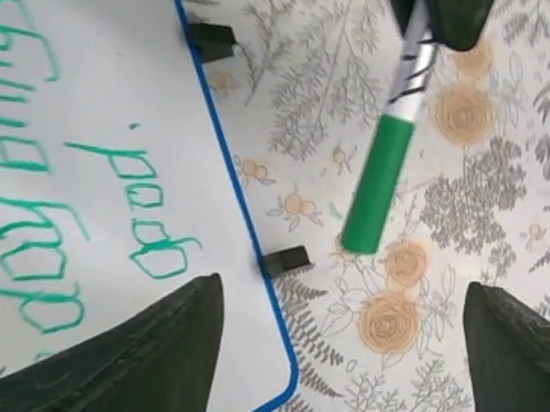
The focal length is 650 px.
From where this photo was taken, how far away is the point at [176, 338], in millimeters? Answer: Looks like 120 millimeters.
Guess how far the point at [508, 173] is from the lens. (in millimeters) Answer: It's 423 millimeters away.
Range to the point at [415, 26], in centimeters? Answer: Depth: 18.3 centimeters.
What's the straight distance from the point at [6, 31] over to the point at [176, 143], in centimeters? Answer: Roughly 10.0 centimeters in a straight line.
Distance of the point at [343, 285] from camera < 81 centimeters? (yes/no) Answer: Yes
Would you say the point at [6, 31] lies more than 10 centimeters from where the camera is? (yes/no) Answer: Yes
